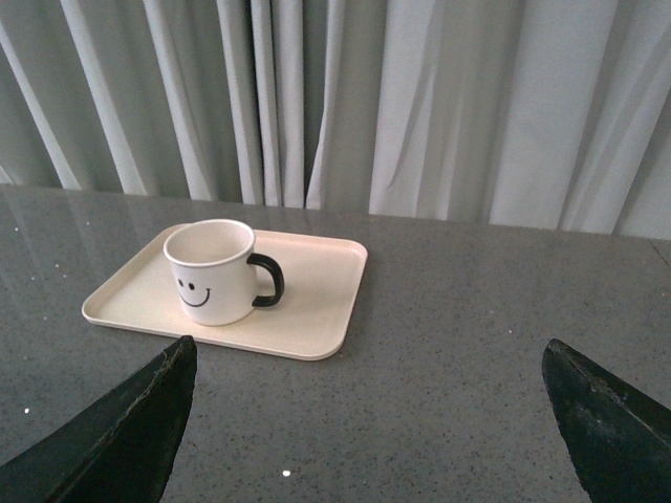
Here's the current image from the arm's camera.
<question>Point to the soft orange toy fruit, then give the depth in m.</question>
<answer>Can't see any soft orange toy fruit</answer>
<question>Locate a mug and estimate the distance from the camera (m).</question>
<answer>[211, 272], 0.40 m</answer>
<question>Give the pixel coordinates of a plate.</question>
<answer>[314, 305]</answer>
